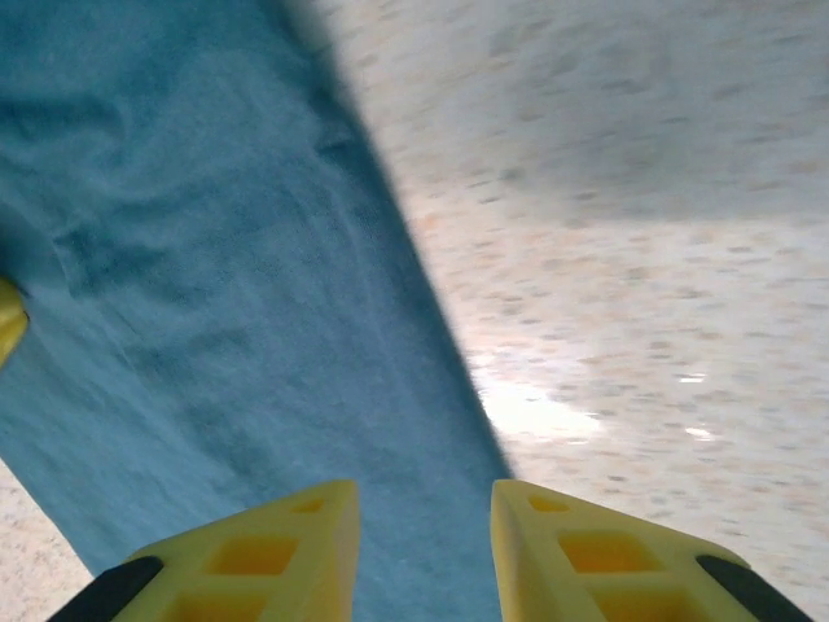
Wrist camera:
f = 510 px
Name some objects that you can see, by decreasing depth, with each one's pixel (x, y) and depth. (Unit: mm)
- yellow object: [13, 320], 187 mm
- blue cloth: [231, 305], 170 mm

